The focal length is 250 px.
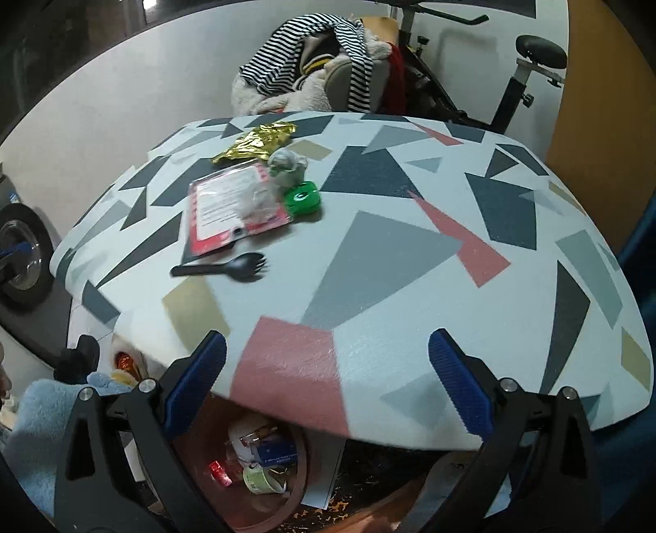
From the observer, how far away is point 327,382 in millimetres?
147

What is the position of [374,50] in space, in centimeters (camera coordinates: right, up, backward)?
(15.5, 71.0, -61.1)

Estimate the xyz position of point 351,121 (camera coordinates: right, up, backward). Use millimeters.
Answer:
(46, 289, -460)

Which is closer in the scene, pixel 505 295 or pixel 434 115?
pixel 505 295

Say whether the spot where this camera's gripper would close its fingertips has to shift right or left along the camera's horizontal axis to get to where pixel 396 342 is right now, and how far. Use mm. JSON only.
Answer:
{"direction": "right", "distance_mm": 45}

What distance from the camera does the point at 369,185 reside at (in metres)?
0.288

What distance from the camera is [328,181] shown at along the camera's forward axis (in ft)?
0.983

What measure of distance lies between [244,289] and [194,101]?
1.146 m

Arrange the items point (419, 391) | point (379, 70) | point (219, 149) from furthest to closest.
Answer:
point (379, 70) > point (219, 149) > point (419, 391)

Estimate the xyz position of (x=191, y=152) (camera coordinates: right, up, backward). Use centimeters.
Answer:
(-29.0, 23.4, -44.1)

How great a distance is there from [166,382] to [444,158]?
407 mm

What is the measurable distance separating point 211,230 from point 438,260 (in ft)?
0.711

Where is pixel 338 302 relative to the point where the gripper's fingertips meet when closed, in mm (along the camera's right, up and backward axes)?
(6, 7, -56)

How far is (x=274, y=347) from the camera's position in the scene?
166 mm

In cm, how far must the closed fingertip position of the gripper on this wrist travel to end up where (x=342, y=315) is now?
5.0

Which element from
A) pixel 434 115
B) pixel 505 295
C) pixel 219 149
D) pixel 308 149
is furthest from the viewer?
pixel 434 115

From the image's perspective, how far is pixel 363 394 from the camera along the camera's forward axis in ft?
0.461

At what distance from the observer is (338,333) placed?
0.169 m

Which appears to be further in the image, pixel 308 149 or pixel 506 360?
pixel 308 149

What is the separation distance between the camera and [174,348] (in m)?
0.168

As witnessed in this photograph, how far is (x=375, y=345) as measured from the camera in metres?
0.161

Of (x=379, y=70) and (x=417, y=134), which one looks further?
(x=379, y=70)

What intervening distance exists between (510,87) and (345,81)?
59.0cm

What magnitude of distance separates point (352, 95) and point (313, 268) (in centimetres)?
68.0

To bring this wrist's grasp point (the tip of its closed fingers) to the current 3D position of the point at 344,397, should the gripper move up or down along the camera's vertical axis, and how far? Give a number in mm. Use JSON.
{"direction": "down", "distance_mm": 47}

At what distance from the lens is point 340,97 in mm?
633

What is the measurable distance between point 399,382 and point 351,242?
12.7cm
